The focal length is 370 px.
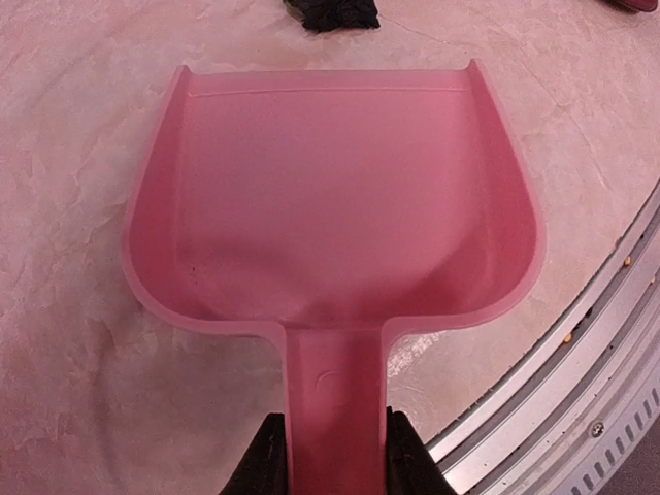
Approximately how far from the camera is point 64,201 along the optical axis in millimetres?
162

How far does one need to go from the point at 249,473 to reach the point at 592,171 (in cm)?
23.3

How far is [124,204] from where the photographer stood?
0.538 ft

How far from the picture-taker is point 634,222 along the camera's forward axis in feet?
0.59

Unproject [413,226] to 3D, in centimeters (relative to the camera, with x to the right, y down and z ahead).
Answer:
(3.0, -0.8, 13.2)

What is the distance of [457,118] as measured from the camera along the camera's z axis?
141mm

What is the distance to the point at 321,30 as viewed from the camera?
179 mm

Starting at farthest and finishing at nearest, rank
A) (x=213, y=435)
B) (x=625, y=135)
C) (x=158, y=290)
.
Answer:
1. (x=625, y=135)
2. (x=213, y=435)
3. (x=158, y=290)

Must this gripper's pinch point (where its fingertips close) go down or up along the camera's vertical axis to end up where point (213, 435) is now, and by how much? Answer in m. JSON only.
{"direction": "down", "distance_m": 0.040}

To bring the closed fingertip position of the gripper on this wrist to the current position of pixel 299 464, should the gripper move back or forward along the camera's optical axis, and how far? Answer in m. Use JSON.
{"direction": "back", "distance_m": 0.025}

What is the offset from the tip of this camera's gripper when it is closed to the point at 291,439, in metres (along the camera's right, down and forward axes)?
(-0.010, -0.007, -0.020)

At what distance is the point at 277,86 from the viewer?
151 mm

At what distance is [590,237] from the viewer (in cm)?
17.6

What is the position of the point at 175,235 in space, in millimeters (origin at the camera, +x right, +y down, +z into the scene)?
(-60, -5, 133)

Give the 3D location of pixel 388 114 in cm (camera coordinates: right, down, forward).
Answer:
(2.4, -5.5, 14.3)

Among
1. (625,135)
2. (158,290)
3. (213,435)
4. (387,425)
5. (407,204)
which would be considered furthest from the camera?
(625,135)

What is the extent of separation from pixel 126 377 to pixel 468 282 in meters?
0.16

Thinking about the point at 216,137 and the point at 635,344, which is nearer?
the point at 216,137

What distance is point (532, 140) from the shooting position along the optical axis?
0.592 feet

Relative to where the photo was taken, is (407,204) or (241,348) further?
(241,348)

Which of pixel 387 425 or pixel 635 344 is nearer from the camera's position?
pixel 387 425

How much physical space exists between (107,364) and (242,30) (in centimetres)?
19.5

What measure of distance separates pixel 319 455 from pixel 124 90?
0.20 m

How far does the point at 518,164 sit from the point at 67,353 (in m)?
0.23

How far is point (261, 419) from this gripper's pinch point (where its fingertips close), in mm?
78

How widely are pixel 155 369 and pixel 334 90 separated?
15.4cm

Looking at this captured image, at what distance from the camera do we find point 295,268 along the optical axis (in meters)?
0.13
